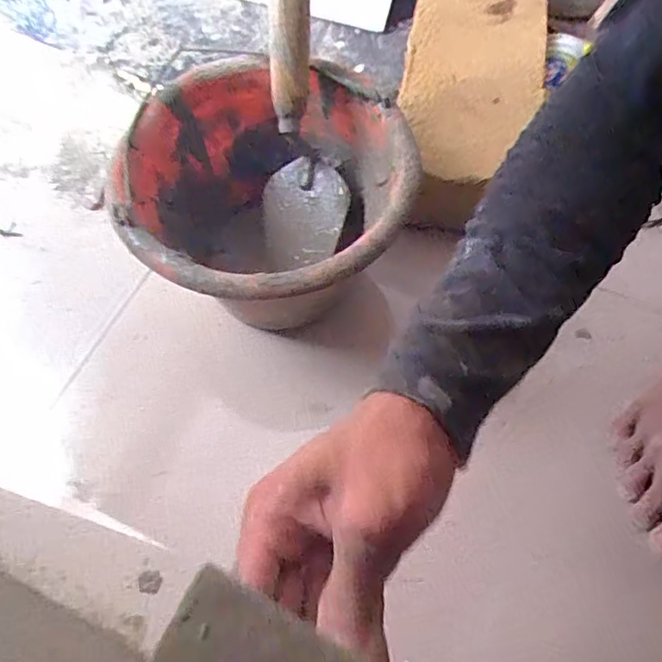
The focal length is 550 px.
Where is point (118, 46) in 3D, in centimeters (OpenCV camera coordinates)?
(-27.9, -37.4, 72.5)

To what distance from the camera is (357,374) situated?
0.523m

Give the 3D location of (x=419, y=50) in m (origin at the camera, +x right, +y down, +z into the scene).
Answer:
(0.096, -0.305, 0.599)

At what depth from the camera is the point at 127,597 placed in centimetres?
44.2

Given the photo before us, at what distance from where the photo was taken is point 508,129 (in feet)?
1.811

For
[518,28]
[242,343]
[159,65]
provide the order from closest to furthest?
[242,343]
[518,28]
[159,65]

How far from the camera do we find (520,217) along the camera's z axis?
30.8cm

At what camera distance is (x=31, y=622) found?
0.385 meters

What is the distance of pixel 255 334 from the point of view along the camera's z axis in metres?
0.540

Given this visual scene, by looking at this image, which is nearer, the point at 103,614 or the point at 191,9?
the point at 103,614

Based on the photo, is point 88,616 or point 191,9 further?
point 191,9

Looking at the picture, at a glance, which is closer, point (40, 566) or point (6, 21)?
point (40, 566)

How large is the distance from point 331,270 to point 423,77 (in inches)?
12.21

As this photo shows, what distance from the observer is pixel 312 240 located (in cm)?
52.0

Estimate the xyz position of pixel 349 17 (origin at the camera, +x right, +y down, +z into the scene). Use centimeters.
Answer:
(3.5, -58.7, 103.4)

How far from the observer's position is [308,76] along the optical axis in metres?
0.467

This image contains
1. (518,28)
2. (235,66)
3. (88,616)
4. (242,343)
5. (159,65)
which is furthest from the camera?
(159,65)

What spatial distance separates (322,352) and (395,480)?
310 mm

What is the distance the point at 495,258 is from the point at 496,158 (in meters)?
0.287

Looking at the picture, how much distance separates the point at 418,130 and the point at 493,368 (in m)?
0.337

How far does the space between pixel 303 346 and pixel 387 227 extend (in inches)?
7.01

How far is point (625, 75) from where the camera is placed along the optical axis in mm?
284

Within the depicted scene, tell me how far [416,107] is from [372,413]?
408 mm
